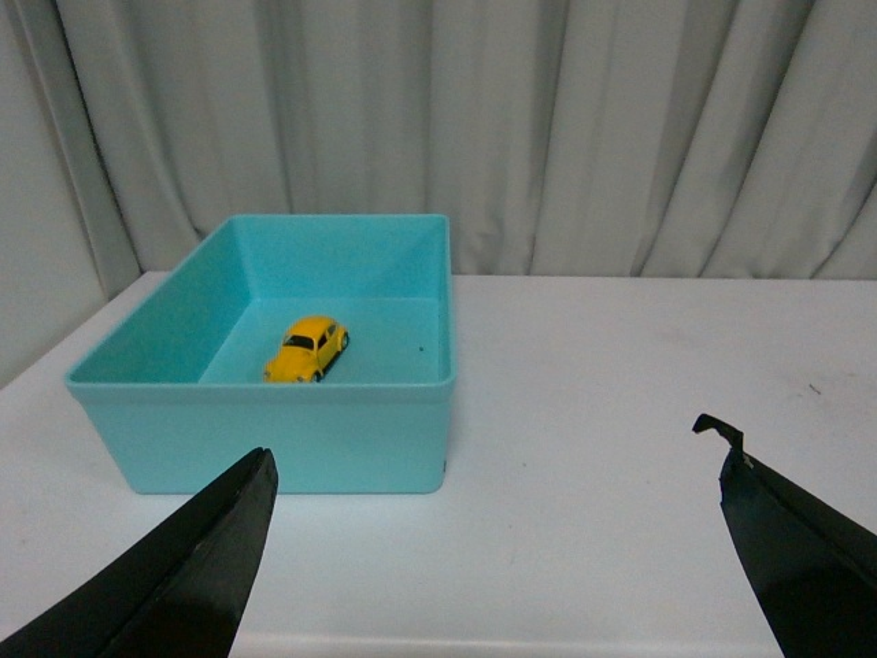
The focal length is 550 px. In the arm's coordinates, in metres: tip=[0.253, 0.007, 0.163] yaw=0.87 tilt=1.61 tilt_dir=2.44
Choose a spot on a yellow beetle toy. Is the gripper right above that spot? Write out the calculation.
Yellow beetle toy: at (307, 348)
Spot straight below the gripper: below the image
Gap right in the image ≈ -0.122 m
Gap up in the image ≈ 0.357 m
Image right, in the arm's axes = (cos(yaw), sin(yaw)) = (cos(0.87), sin(0.87)) = (0.645, 0.764)
Image up, in the arm's axes = (-sin(yaw), cos(yaw)) = (-0.764, 0.645)
Move = gap right · image right + gap up · image up = -0.122 · (0.645, 0.764) + 0.357 · (-0.764, 0.645) = (-0.351, 0.137) m
Target = tip + move = (0.253, 0.007) + (-0.351, 0.137) = (-0.098, 0.144) m
Length of the move = √((-0.351)² + 0.137²) = 0.377 m
Lined up (within 0.02 m)? 0.377 ≥ 0.02, so no
